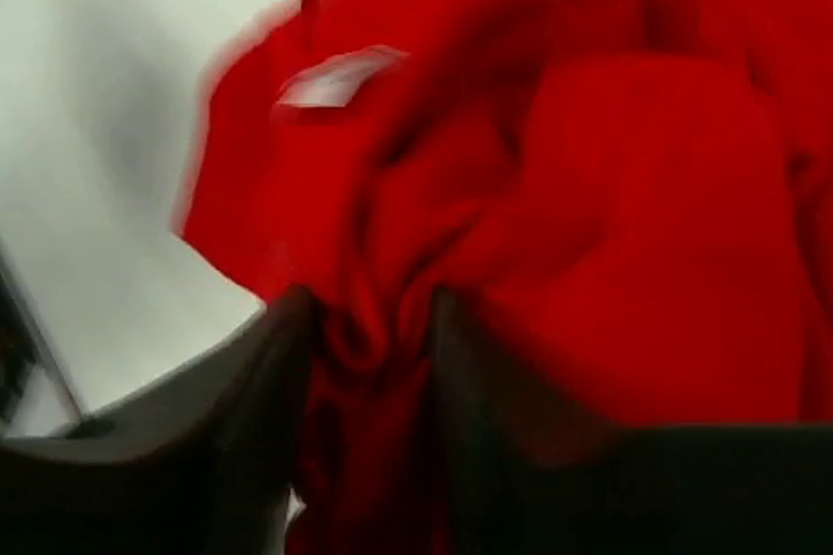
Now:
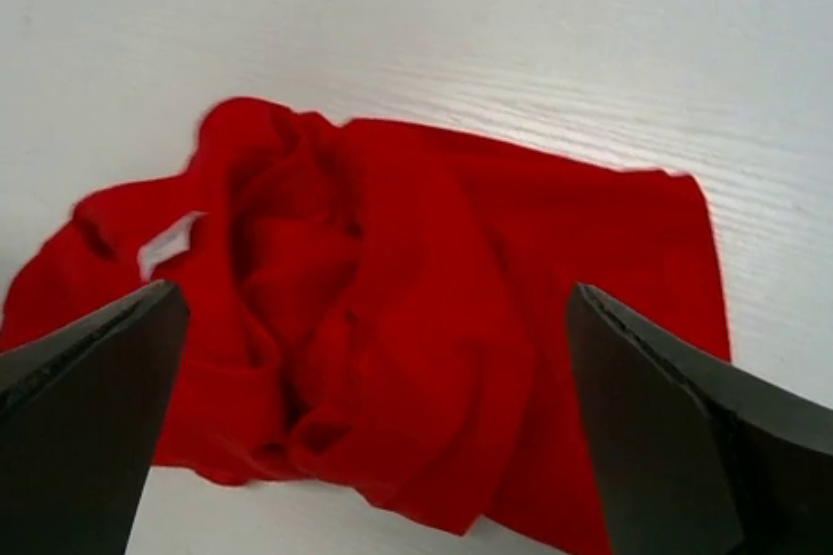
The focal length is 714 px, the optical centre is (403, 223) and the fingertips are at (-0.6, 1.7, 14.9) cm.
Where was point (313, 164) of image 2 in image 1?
[631, 24]
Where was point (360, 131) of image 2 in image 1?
out of view
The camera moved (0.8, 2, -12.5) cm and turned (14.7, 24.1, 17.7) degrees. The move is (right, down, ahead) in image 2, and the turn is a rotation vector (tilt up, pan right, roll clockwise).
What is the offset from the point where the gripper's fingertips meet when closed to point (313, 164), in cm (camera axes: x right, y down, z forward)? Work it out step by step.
Match in image 1: (631, 24)
Lens distortion: small
Without the rotation = (631, 24) rotated by (-14.7, -24.1, -17.7) degrees = (285, 204)
Disparity in y = 204 − 164 = 40 px
Pixels from centre = 204 − 223 = -19 px
Depth = (focal length × move down − pixels from centre × move ahead) ÷ disparity = (714 × 2 − (-19) × (-12.5)) ÷ 40 = (1428 − 237.5) ÷ 40 = 1190.5 ÷ 40 = 29.8 cm
Right of the camera = (x − centre x) × depth ÷ focal length = (313 − 403) × 29.8 ÷ 714 = -3.8 cm
Down from the camera = (y − centre y) × depth ÷ focal length = (164 − 223) × 29.8 ÷ 714 = -2.5 cm
From the fingertips = (right, down, depth) − fingertips = (-3.8, -2.5, 29.8) − (-0.6, 1.7, 14.9) = (-3.2, -4.2, 14.9) cm
Between the fingers? no
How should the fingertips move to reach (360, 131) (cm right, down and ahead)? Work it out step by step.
Match in image 1: out of view, so can't triangulate
Depth ≈ 34.9 cm
Right of the camera = (x − centre x) × depth ÷ focal length = (360 − 403) × 34.9 ÷ 714 = -2.1 cm
Down from the camera = (y − centre y) × depth ÷ focal length = (131 − 223) × 34.9 ÷ 714 = -4.5 cm
From the fingertips = (right, down, depth) − fingertips = (-2.1, -4.5, 34.9) − (-0.6, 1.7, 14.9) = (-1.5, -6.2, 20.0) cm
Between the fingers? no
